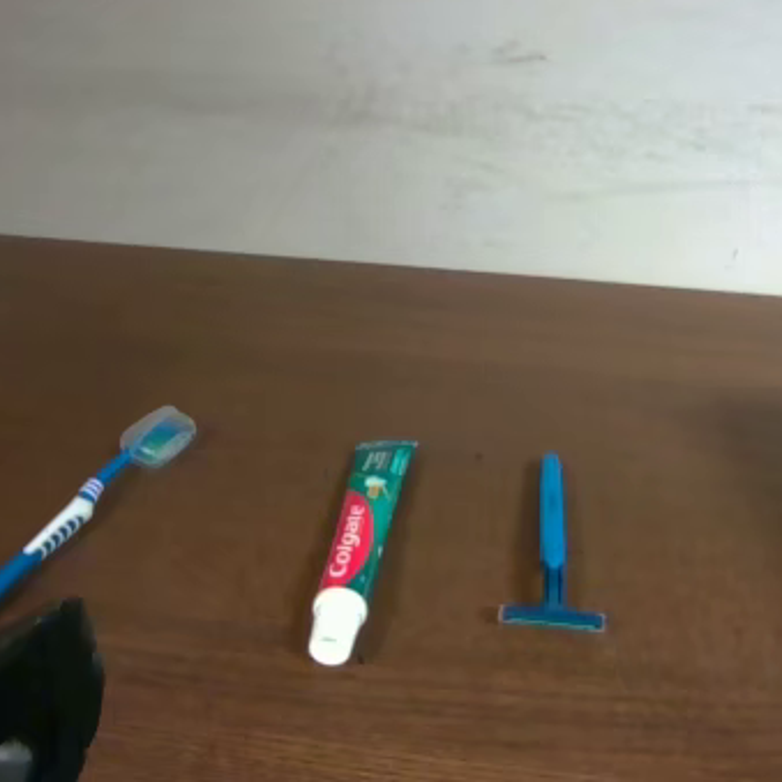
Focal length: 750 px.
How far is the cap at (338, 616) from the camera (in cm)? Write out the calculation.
True size ≈ 2.8 cm
Endpoints: (333, 666), (342, 588)
Size in the image = √((342 - 333)² + (666 - 588)²) = 79 px
Depth = focal length × true size / size in the image = 750 × 2.8 / 79 = 26.6 cm
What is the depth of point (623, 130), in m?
0.560
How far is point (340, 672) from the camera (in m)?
0.286
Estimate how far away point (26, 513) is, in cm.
35.2
